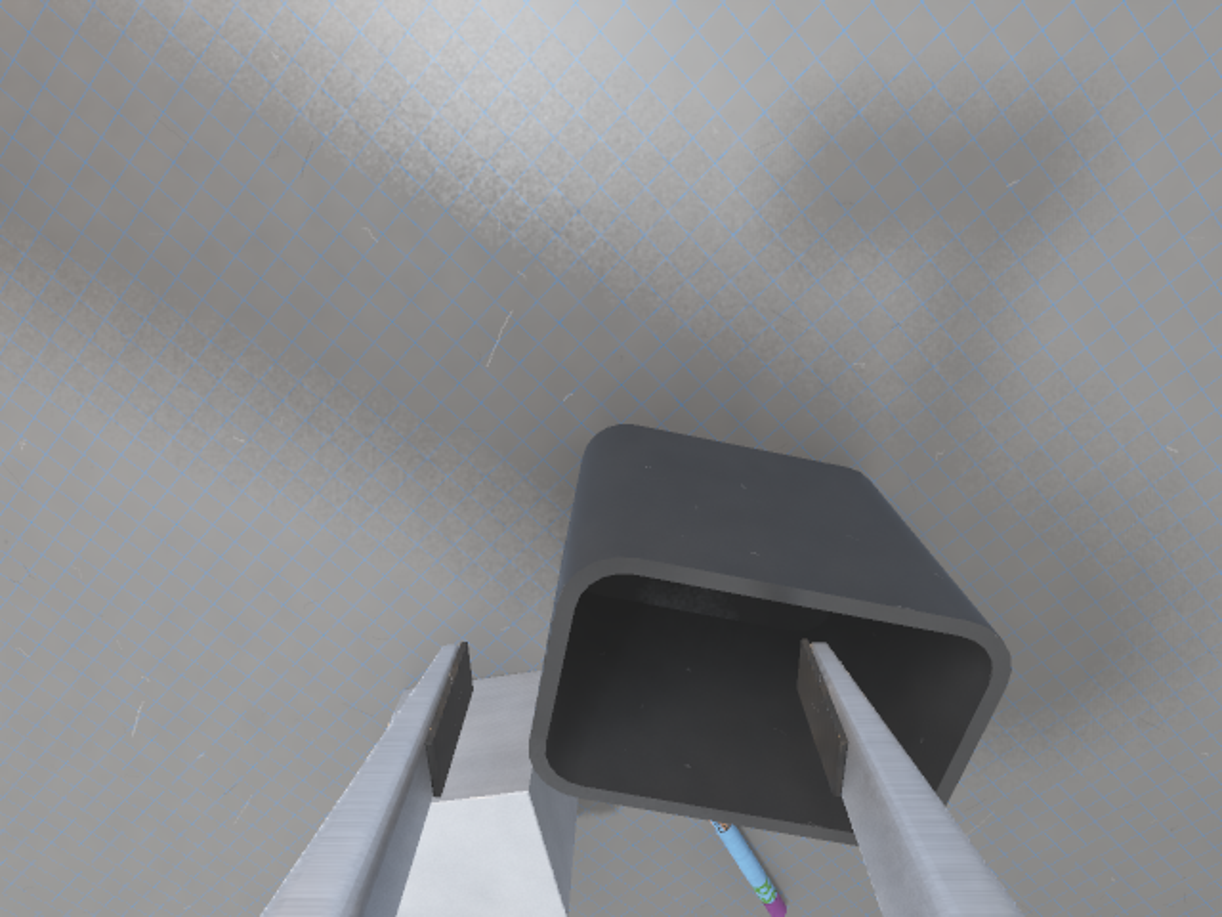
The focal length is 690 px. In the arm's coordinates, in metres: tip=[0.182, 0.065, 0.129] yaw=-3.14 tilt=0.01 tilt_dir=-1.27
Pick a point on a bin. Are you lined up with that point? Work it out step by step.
Bin: pixel (726, 663)
Where the gripper would land: (632, 493)
Offset right in the picture ≈ 0.030 m
Offset up in the picture ≈ -0.050 m
Picture right, in the arm's axes = (cos(yaw), sin(yaw)) = (cos(-3.14), sin(-3.14)) = (-1.000, -0.002)
Picture up, in the arm's axes = (-sin(yaw), cos(yaw)) = (0.002, -1.000)
Move = offset right × picture right + offset up × picture up = 0.030 × (-1.000, -0.002) + (-0.050) × (0.002, -1.000) = (-0.030, 0.050) m
New position = tip + move = (0.182, 0.065) + (-0.030, 0.050) = (0.152, 0.115) m
Distance to move = √((-0.030)² + 0.050²) = 0.058 m
Lined up (within 0.02 m)? 0.058 ≥ 0.02, so no
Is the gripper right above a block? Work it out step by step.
Block: pixel (493, 818)
Where the gripper would land: (632, 493)
Offset right in the picture ≈ -0.045 m
Offset up in the picture ≈ -0.086 m
Picture right, in the arm's axes = (cos(yaw), sin(yaw)) = (cos(-3.14), sin(-3.14)) = (-1.000, -0.002)
Picture up, in the arm's axes = (-sin(yaw), cos(yaw)) = (0.002, -1.000)
Move = offset right × picture right + offset up × picture up = -0.045 × (-1.000, -0.002) + (-0.086) × (0.002, -1.000) = (0.045, 0.086) m
New position = tip + move = (0.182, 0.065) + (0.045, 0.086) = (0.227, 0.151) m
Distance to move = √(0.045² + 0.086²) = 0.097 m
Lined up (within 0.02 m)? 0.097 ≥ 0.02, so no
